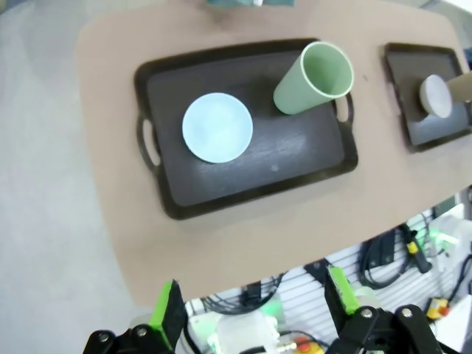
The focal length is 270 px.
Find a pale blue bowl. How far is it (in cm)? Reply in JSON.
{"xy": [217, 125], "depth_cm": 45.1}
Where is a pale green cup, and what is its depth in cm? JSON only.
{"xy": [310, 88], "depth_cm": 35.6}
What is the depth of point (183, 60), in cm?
45.5
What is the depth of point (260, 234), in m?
0.526
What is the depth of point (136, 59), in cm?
43.4
